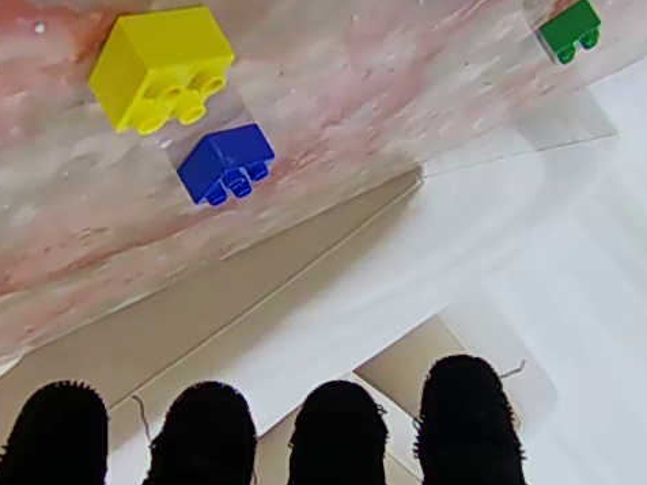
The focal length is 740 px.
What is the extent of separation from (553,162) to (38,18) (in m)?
0.615

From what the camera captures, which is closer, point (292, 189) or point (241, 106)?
point (241, 106)

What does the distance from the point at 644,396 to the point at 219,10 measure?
567 millimetres

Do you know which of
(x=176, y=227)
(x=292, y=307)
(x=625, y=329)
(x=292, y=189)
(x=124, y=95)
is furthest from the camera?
(x=625, y=329)

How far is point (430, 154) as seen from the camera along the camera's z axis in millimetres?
653

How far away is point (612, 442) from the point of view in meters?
0.626

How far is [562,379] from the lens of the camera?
0.636 meters

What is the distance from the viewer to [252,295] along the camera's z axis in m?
0.570

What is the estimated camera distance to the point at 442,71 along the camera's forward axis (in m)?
0.442

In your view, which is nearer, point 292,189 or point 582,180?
point 292,189

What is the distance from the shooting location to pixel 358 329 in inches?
23.29

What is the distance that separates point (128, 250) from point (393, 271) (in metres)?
0.264

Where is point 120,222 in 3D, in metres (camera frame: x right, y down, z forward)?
(-0.101, -0.010, 0.372)

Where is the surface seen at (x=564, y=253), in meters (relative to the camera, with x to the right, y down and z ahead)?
(0.225, 0.011, 0.692)

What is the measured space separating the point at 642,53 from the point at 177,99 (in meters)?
0.647

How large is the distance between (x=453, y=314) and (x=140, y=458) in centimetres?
28.1

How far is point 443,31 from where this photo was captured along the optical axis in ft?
1.240

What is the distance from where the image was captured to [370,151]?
1.721ft

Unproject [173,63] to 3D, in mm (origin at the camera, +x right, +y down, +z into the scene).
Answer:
(-43, -51, 219)

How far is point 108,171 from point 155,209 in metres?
0.078

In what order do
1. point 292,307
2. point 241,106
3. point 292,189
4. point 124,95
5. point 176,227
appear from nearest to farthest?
point 124,95
point 241,106
point 176,227
point 292,189
point 292,307

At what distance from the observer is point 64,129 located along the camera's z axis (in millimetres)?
256

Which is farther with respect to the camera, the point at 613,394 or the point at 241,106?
the point at 613,394
